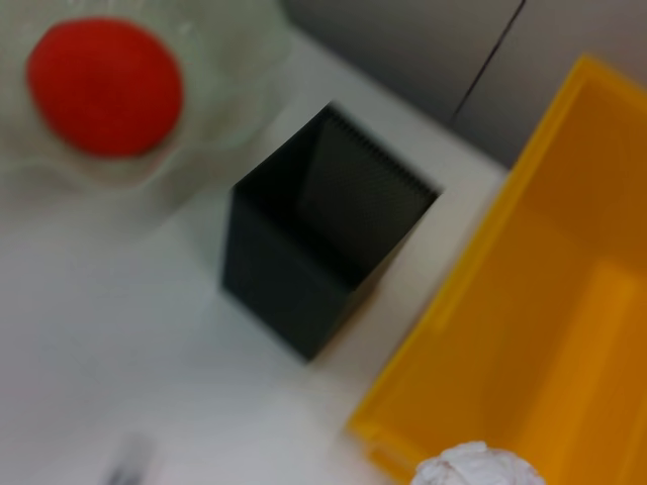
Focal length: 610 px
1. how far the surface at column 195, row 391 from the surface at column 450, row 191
21.7cm
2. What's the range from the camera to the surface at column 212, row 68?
42.2cm
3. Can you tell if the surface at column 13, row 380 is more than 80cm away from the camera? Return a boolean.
false
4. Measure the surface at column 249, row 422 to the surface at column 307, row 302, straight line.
8.2cm
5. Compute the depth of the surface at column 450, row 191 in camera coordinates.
42.7cm
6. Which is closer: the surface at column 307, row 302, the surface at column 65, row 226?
the surface at column 307, row 302
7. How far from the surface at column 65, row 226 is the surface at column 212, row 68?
14.6cm
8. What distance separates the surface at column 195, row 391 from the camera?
33.4cm
